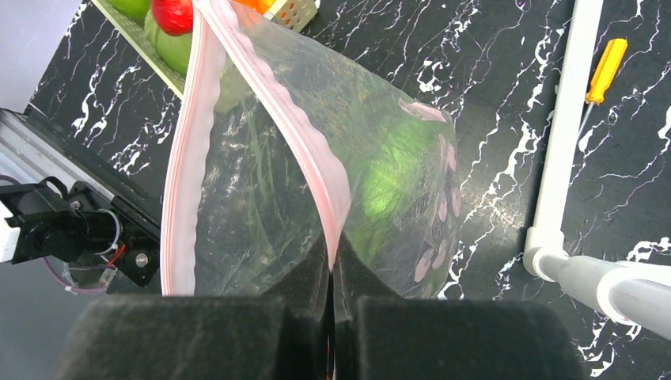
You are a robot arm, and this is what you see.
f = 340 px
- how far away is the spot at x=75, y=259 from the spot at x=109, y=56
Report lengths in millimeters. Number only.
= 322
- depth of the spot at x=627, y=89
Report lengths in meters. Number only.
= 0.36
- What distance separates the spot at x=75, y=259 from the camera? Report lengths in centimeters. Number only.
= 43
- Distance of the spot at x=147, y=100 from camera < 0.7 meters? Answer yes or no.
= yes
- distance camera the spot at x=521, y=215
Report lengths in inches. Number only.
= 15
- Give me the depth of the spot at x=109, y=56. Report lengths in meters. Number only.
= 0.54
